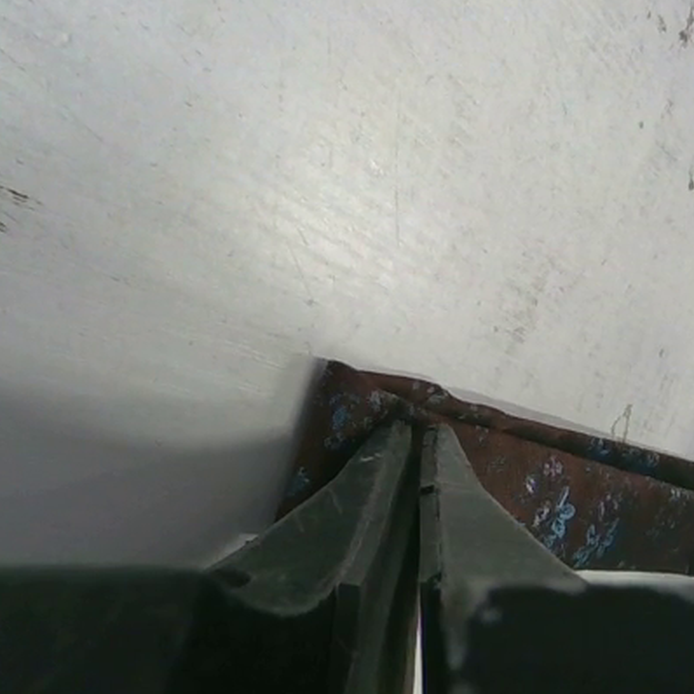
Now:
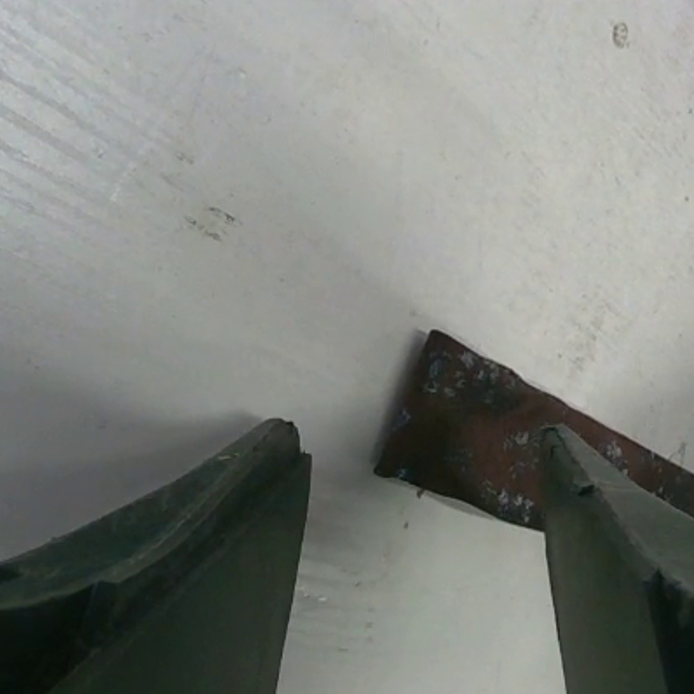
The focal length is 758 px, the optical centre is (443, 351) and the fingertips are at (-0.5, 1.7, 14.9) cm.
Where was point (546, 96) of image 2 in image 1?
out of view
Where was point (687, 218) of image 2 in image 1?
[641, 149]
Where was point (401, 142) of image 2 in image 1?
[282, 67]
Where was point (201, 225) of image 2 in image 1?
out of view
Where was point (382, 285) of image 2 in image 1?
[264, 268]
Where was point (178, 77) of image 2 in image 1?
out of view
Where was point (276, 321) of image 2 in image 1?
[112, 338]
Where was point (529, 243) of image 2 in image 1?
[458, 194]
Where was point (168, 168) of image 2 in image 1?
out of view
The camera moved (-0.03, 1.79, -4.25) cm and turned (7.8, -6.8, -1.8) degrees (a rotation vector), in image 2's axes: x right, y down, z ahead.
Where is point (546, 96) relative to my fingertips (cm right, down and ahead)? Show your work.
In image 1: out of view, so can't triangulate
Depth by eye ≈ 19.2 cm
Right of the camera = (x - centre x) · depth / focal length = (546 - 443) · 19.2 / 758 = 2.6 cm
Down from the camera = (y - centre y) · depth / focal length = (96 - 351) · 19.2 / 758 = -6.5 cm
From the fingertips = (right, down, depth) - fingertips = (2.6, -6.5, 19.2) - (-0.5, 1.7, 14.9) = (3.1, -8.2, 4.3) cm
Would the fingertips close on that exact spot? no
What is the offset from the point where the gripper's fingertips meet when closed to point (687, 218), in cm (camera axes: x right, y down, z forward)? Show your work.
In image 1: (641, 149)
Lens distortion: small
With the camera's turn undone = (641, 149) rotated by (-7.8, 6.8, 1.8) degrees = (739, 258)
Shift in x = 739 - 687 = 52 px
Pixels from centre = 739 - 443 = 296 px
Depth = (focal length · move right - pixels from centre · move ahead) / shift = (758 · (-0.03) - 296 · (-4.25)) / 52 = (-22.74 - (-1258)) / 52 = 1235.26 / 52 = 23.8 cm
Right of the camera = (x - centre x) · depth / focal length = (687 - 443) · 23.8 / 758 = 7.7 cm
Down from the camera = (y - centre y) · depth / focal length = (218 - 351) · 23.8 / 758 = -4.2 cm
From the fingertips = (right, down, depth) - fingertips = (7.7, -4.2, 23.8) - (-0.5, 1.7, 14.9) = (8.2, -5.9, 8.9) cm
Would the fingertips close on that exact spot? no
